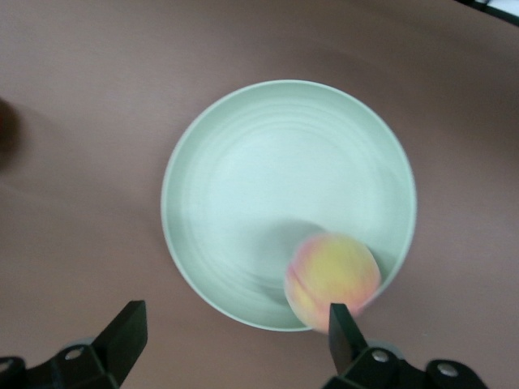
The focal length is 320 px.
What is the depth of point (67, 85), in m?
0.306
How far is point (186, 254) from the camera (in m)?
0.293
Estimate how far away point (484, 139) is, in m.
0.302
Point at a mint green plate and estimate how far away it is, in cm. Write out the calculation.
Location: (259, 186)
Edge pixels: (174, 259), (401, 145)
Apparent span = sqrt((401 - 174)^2 + (259 - 145)^2) = 254 px
Actual span ≈ 23.0 cm
Distance = focal length * actual span / apparent span = 320 * 23.0 / 254 = 29.0 cm
